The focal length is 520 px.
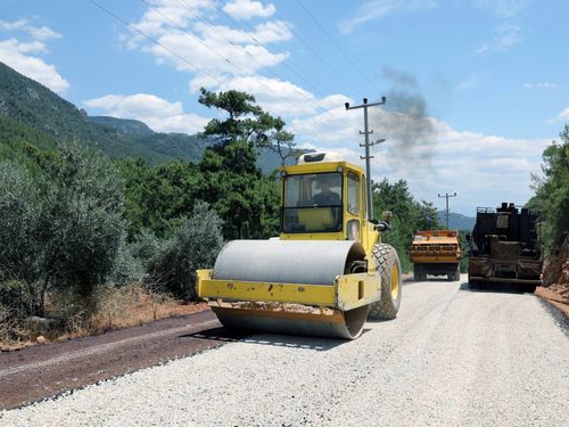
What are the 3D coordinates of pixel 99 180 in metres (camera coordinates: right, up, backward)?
(-4.32, 0.77, -12.02)

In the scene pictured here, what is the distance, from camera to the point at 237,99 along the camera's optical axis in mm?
28141

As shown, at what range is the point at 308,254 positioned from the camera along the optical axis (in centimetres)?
852

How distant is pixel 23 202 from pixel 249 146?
17.1 m

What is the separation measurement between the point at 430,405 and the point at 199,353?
3.49 m

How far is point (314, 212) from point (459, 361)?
384 cm

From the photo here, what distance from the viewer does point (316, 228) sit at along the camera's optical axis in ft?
33.2

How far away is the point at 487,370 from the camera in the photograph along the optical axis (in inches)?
281

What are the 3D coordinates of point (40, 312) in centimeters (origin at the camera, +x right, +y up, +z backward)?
(-545, -221, -1144)

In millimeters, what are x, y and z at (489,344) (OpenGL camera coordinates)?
(3434, -2192, -8958)

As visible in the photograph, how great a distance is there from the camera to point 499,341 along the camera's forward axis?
9285 millimetres

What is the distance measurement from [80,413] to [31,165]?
203 ft

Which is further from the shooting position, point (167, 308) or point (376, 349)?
point (167, 308)

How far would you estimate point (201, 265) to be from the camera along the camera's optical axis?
1734cm

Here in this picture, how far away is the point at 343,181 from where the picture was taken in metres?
9.93

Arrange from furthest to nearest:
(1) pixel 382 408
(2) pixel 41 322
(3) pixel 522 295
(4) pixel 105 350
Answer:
(3) pixel 522 295, (2) pixel 41 322, (4) pixel 105 350, (1) pixel 382 408

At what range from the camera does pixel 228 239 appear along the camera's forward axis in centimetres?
2486

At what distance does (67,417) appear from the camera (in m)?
4.82

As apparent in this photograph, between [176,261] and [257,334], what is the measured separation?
881cm

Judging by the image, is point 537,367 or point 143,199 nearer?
point 537,367

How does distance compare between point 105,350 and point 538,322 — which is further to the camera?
point 538,322

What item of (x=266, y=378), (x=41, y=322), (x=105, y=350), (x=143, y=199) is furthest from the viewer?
(x=143, y=199)

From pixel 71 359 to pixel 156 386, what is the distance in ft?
7.07
